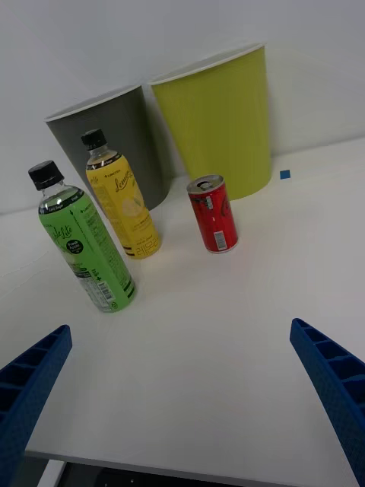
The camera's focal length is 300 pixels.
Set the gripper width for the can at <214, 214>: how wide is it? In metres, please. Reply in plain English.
roughly 0.050 m

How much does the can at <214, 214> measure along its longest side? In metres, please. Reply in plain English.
I make the can at <214, 214> about 0.113 m.

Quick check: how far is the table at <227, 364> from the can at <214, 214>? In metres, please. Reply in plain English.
That's roughly 0.195 m.

